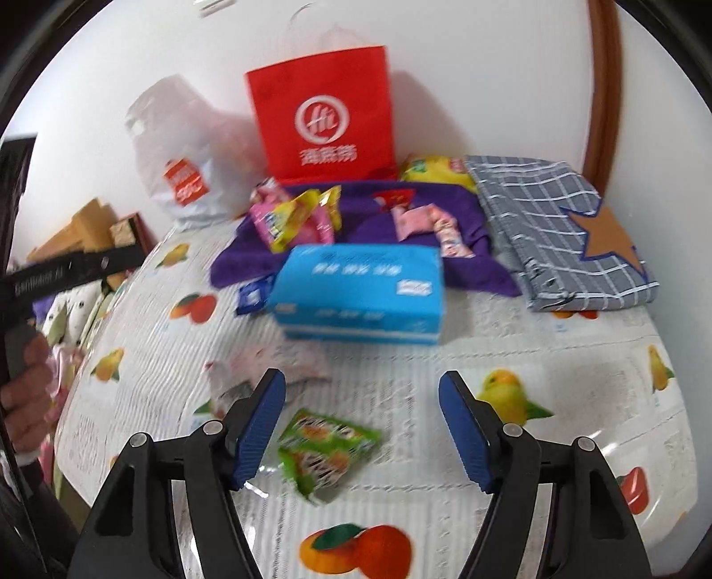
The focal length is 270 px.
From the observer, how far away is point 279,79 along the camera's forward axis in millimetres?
307

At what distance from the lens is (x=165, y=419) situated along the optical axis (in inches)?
8.35

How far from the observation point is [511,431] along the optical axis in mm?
70

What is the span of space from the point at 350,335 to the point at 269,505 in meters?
0.170

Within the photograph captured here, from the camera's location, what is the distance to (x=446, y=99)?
1.327 feet

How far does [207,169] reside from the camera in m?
0.384

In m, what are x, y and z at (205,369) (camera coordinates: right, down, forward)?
(-0.169, 0.071, 0.257)

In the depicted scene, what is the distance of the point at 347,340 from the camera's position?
262 mm

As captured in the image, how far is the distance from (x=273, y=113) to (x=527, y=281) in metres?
0.449

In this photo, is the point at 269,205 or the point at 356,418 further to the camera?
the point at 269,205

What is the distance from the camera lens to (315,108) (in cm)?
34.8

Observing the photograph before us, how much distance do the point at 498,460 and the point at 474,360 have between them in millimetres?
185

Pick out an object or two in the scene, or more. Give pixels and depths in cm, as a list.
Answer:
- green snack packet (327, 450): 15.8 cm
- blue tissue pack (361, 290): 23.1 cm

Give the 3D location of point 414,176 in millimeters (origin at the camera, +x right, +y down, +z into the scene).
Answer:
(91, -219, 431)

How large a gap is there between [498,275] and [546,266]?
61 millimetres

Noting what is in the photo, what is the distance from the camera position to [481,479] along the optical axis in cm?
6.3

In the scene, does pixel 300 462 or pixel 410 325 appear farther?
pixel 410 325

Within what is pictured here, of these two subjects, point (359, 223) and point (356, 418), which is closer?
point (356, 418)
